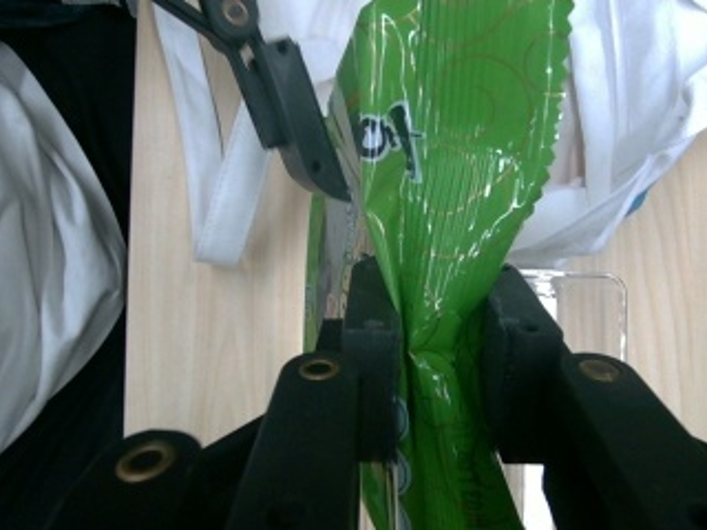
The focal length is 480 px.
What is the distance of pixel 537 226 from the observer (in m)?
0.242

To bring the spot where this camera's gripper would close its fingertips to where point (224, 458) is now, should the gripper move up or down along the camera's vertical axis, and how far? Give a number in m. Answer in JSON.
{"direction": "down", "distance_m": 0.019}

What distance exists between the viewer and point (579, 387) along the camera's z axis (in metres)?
0.064

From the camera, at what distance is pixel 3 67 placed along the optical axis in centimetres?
37.1

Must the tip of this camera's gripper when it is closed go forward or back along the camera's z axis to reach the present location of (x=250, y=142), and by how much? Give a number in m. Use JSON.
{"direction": "forward", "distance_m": 0.138}

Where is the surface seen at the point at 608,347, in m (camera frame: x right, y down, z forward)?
(0.172, 0.056, 0.311)

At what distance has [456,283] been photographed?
0.080m

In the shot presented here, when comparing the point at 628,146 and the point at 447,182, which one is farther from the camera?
the point at 628,146

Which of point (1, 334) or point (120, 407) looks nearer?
point (1, 334)

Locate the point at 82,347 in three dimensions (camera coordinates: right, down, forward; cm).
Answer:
(-20.0, 6.2, 36.9)

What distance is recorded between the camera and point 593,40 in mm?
265

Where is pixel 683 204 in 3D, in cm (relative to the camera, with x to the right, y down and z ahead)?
(22.9, -4.2, 31.5)

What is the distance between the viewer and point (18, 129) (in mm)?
348

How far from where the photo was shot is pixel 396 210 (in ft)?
0.261

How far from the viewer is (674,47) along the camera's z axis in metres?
0.232

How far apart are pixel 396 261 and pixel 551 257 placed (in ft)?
0.594

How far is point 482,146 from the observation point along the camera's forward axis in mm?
76

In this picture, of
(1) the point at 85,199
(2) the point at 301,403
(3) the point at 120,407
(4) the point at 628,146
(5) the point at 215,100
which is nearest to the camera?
(2) the point at 301,403

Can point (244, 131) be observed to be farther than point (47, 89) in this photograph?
No

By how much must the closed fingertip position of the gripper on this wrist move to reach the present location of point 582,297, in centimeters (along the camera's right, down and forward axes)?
(13.7, 1.5, 20.1)

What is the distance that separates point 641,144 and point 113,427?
0.413m

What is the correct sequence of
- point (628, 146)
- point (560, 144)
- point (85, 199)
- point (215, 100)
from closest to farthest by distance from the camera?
point (628, 146), point (560, 144), point (215, 100), point (85, 199)

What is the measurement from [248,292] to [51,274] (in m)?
0.144

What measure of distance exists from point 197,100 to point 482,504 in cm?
30.8

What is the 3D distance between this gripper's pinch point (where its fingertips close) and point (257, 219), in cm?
22.4

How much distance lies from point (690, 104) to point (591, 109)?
67 millimetres

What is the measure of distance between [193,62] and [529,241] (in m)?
0.245
